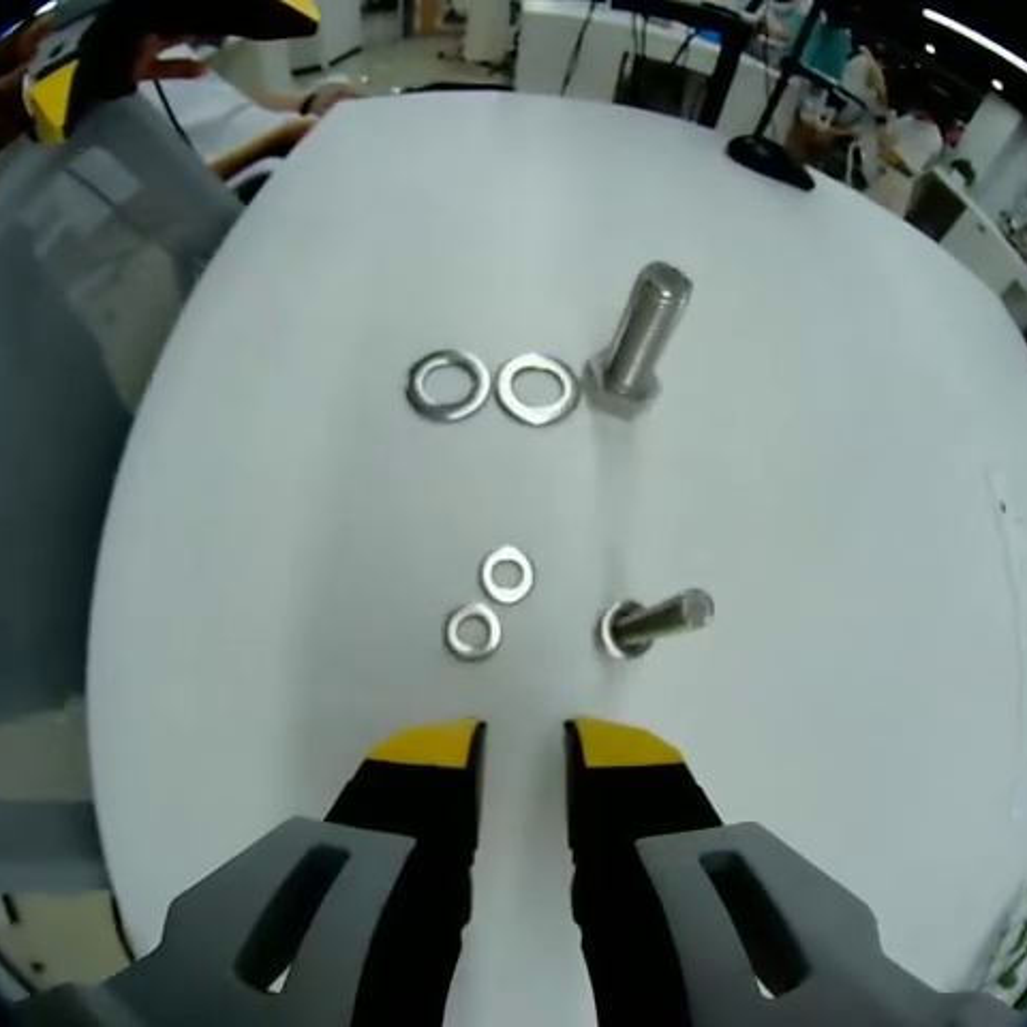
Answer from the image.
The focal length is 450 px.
1. How far back from the lens is the small washer at <531, 416>?
a. 7 inches b. 12 inches
a
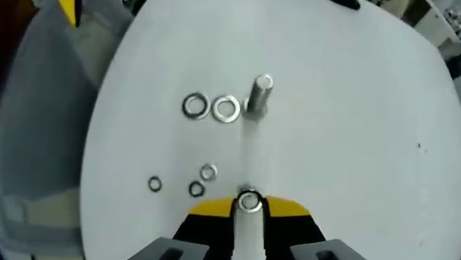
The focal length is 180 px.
2. How far back from the lens is the small washer at <224, 99>?
a. 3 inches b. 5 inches c. 9 inches
c
